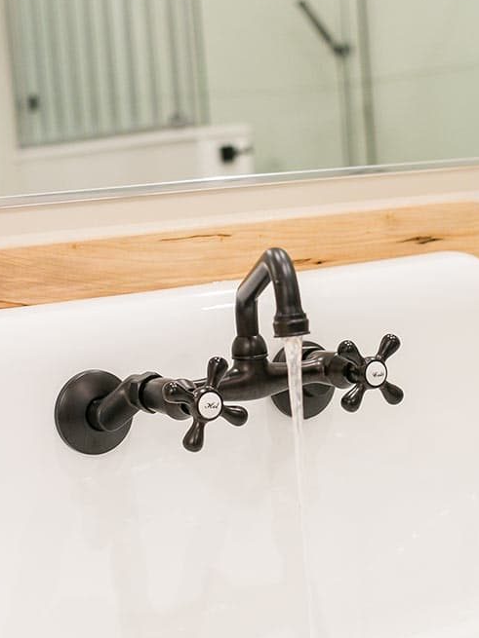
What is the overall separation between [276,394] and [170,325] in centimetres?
12

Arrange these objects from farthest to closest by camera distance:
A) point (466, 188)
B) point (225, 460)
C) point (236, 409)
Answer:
point (466, 188) → point (225, 460) → point (236, 409)

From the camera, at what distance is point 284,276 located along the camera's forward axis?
0.91 metres

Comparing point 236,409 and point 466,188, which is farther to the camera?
point 466,188

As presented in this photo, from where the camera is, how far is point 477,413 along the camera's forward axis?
126 centimetres

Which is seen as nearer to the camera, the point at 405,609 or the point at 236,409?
the point at 236,409

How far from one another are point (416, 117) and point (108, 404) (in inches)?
20.0

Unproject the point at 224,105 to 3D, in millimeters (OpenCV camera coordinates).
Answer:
(-14, -199, 1235)

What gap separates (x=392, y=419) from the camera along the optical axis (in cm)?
121

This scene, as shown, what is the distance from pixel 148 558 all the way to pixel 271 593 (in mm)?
119

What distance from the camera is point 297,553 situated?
114cm

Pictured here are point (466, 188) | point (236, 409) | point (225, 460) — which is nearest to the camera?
point (236, 409)

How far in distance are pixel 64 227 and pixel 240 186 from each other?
178 millimetres

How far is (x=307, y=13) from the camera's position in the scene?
1.28 meters

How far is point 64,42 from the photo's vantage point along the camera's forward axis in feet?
3.80

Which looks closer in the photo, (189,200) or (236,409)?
(236,409)

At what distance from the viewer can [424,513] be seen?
1205 mm

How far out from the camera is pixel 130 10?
1.19 m

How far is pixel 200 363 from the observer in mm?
1113

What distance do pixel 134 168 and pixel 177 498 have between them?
31 cm

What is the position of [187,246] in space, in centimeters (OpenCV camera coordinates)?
(-5, -6, 119)

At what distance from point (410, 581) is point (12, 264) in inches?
17.7

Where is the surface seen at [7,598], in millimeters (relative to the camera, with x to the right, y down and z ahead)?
(-177, 214, 1007)
